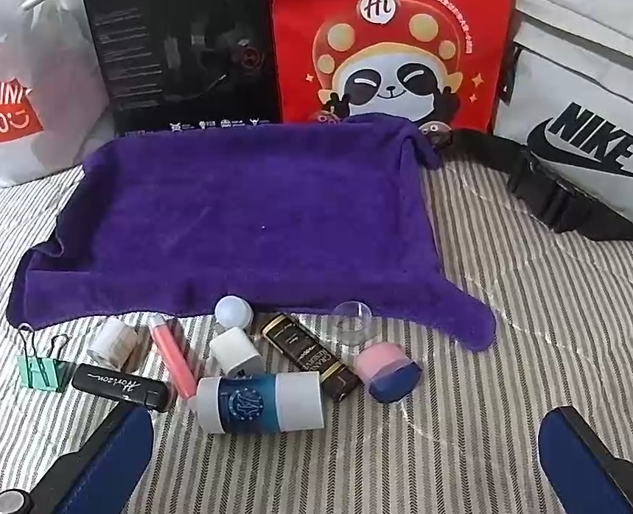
[INFO] distance from camera to point [280, 467]: 25.3 cm
[INFO] measured depth of point [185, 319]: 33.6 cm
[INFO] point [15, 129] depth: 42.1 cm
[INFO] point [614, 55] range from camera: 31.5 cm
[INFO] depth reading for point [362, 330]: 31.8 cm
[INFO] lens-to-point [472, 277] distance: 34.6 cm
[INFO] distance camera to point [353, 234]: 38.1 cm
